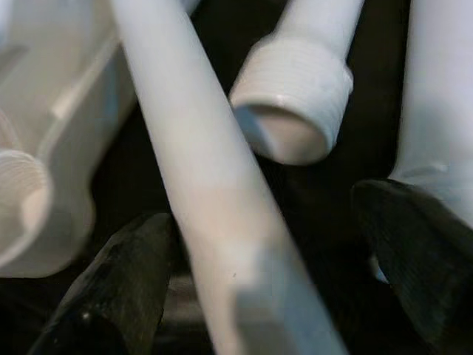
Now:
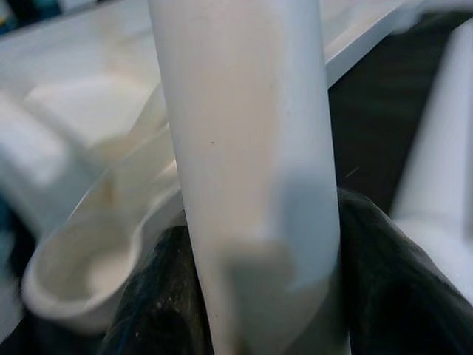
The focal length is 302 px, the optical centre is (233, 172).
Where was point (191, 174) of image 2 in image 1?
moved
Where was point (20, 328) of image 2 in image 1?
out of view
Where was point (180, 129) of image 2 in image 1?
moved
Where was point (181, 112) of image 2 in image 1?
moved
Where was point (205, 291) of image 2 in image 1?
moved
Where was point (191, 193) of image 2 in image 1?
moved
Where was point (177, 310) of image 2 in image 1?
on the gripper
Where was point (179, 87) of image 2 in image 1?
moved
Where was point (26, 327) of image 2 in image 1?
out of view
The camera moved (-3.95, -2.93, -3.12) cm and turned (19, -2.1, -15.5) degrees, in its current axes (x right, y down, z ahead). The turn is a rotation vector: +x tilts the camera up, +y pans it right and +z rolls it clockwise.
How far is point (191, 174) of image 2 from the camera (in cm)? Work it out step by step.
Same point in image 1: it moved, so can't triangulate
Depth by eye ≈ 6.5 cm
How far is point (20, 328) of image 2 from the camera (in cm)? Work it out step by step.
Same point in image 1: out of view, so can't triangulate
Depth by eye ≈ 13.0 cm
